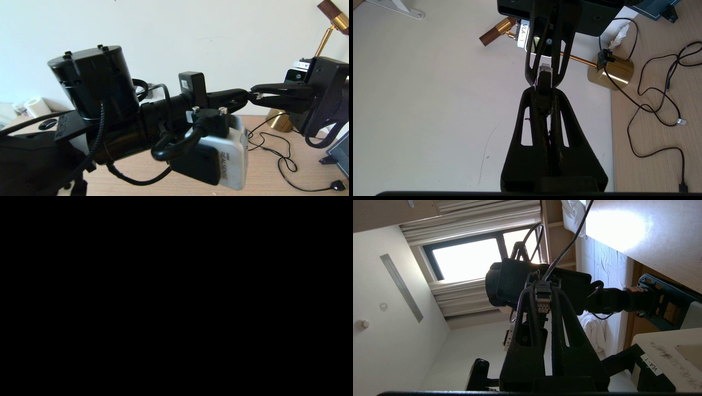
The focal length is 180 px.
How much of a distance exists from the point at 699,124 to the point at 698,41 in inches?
8.23

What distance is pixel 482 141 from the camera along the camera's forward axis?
0.488 metres

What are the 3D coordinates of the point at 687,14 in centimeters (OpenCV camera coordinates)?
(43.4, -23.2, 47.3)

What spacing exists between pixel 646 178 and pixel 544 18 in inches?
18.52

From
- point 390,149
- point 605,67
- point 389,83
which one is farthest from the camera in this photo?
point 605,67

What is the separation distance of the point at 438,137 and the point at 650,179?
0.540 m

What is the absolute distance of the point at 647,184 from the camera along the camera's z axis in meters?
0.421

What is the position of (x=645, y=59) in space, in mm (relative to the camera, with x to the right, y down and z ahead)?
(384, -133, 567)

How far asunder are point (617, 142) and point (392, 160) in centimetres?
63.3

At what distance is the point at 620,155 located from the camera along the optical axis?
538mm

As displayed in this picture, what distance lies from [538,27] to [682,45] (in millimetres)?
501

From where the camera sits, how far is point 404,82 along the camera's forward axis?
1.665 feet

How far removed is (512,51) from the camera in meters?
0.670

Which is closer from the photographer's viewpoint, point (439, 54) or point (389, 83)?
point (389, 83)

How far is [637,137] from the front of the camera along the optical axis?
498mm

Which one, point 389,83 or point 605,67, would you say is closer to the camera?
point 389,83

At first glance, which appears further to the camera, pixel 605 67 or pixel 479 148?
pixel 605 67

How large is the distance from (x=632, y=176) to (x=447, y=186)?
1.564ft

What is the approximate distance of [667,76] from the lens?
45.9 centimetres

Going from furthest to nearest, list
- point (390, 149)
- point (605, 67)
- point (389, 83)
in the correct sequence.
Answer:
point (605, 67), point (389, 83), point (390, 149)

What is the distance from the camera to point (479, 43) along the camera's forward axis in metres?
0.649

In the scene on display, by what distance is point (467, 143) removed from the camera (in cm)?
47.6

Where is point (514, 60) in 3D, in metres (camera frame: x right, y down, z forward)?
(-0.047, -0.148, 0.652)
